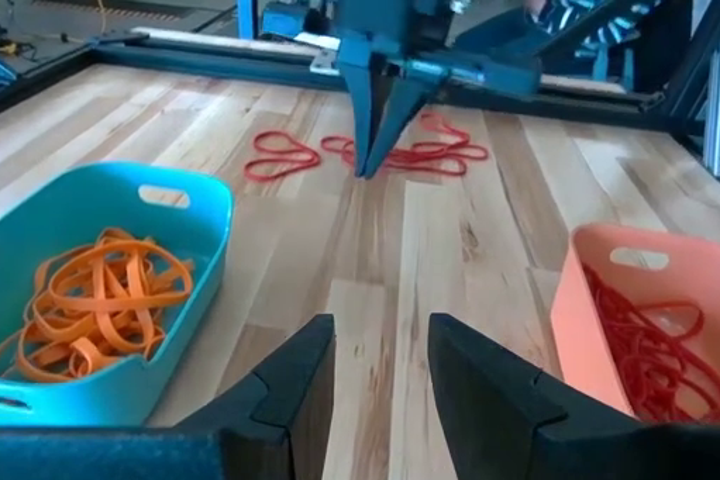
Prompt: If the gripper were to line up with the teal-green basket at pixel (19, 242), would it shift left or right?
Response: left

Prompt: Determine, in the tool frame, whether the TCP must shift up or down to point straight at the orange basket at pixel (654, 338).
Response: down

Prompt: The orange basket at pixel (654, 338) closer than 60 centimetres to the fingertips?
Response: yes

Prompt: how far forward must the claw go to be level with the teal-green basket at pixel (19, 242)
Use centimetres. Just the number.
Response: 12.6

